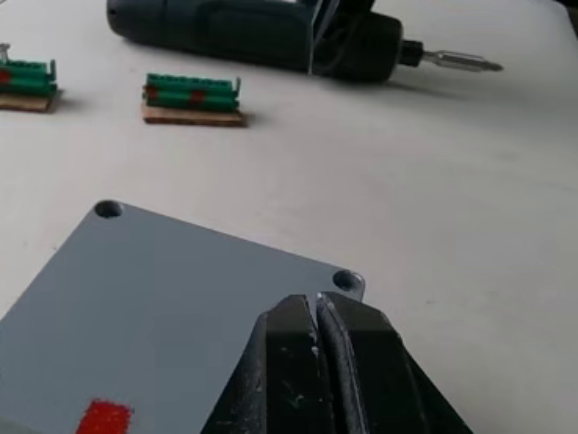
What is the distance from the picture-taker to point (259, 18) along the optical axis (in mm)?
353

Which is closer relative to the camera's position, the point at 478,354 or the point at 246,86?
the point at 478,354

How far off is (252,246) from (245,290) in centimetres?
1.7

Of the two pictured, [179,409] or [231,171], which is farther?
[231,171]

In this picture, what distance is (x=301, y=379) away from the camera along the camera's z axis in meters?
0.069

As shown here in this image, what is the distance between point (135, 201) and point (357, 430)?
21.2cm

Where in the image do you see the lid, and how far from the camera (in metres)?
[177,307], 0.143 metres

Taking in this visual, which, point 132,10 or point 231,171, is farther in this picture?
point 132,10

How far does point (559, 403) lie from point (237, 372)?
0.576ft

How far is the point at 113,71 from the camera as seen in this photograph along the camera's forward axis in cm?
34.3

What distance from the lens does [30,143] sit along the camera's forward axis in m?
0.278

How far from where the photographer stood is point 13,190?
0.251 metres

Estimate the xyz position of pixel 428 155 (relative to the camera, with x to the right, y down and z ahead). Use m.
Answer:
(0.072, -0.031, 0.330)

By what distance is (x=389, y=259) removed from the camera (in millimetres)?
259

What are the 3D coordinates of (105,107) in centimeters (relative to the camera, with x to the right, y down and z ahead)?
(-9.3, -5.5, 31.3)

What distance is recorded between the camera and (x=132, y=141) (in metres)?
0.294

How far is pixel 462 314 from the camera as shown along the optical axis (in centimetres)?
24.1

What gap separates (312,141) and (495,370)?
151 mm
